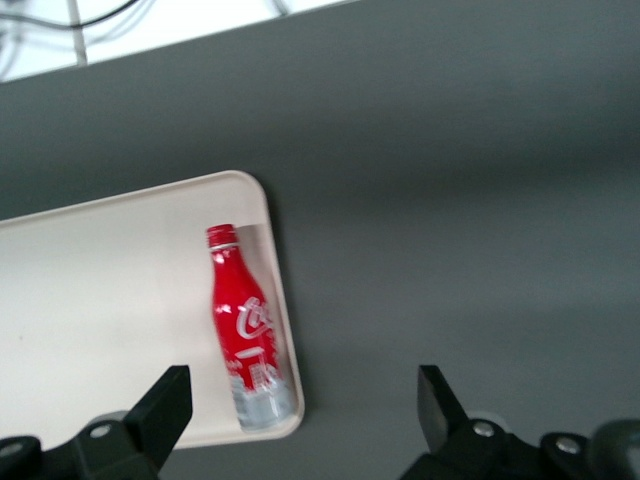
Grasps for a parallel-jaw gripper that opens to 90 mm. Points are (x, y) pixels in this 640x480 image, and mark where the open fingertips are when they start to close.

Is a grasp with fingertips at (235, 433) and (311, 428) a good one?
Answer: No

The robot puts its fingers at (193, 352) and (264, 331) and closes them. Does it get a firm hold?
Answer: No

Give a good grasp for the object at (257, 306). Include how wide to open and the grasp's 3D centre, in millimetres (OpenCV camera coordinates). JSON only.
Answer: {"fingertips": [[216, 349], [291, 335]], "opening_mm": 80, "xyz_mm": [-71, 102, 386]}

